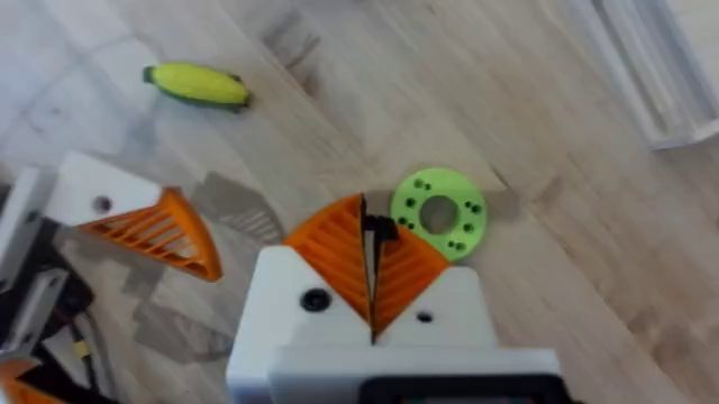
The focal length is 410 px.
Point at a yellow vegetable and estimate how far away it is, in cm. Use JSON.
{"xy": [197, 82], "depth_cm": 36.8}
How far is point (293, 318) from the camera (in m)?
0.130
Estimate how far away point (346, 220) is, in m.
0.181
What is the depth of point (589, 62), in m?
0.394
